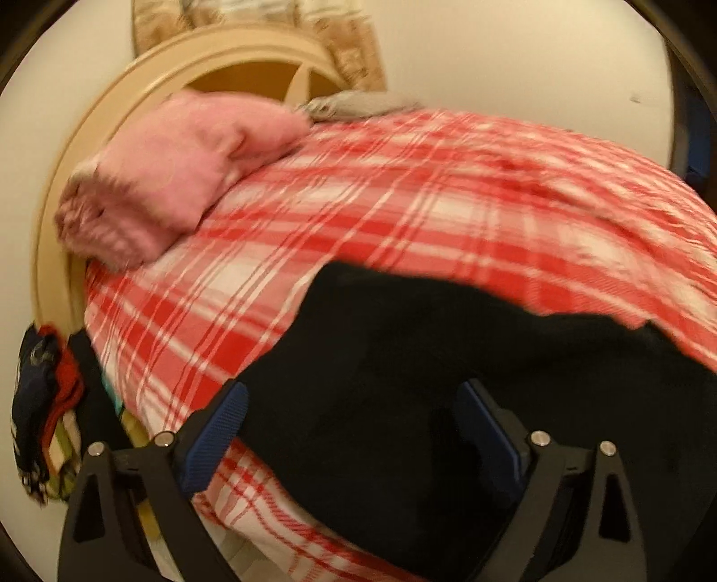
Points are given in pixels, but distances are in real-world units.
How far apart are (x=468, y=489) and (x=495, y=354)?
0.216 ft

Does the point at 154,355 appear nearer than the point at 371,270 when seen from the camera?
No

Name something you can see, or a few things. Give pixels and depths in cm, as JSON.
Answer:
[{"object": "pink cloth", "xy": [169, 170], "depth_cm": 28.4}, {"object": "red plaid bed cover", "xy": [403, 201], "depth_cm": 28.8}, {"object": "black pants", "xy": [447, 357], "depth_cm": 12.6}]

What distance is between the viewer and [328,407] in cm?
12.8

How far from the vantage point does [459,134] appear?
54.6cm

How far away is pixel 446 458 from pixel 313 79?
4.542 ft

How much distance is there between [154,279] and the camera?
0.289 m

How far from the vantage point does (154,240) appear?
31.1 cm

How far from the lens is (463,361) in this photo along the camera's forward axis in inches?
4.85

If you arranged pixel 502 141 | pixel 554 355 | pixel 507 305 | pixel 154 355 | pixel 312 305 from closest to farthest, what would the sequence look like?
pixel 554 355 < pixel 507 305 < pixel 312 305 < pixel 154 355 < pixel 502 141

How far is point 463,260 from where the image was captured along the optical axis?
0.200 meters

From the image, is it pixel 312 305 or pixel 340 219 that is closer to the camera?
pixel 312 305

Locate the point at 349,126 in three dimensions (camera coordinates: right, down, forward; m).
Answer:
(-0.002, -0.576, 0.749)

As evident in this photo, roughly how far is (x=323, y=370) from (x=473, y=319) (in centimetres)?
8.3

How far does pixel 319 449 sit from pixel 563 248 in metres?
0.253

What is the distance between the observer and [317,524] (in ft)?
0.345

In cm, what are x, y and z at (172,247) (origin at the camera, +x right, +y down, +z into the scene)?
(-25.7, -8.4, 33.1)

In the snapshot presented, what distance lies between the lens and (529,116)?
1.238 metres
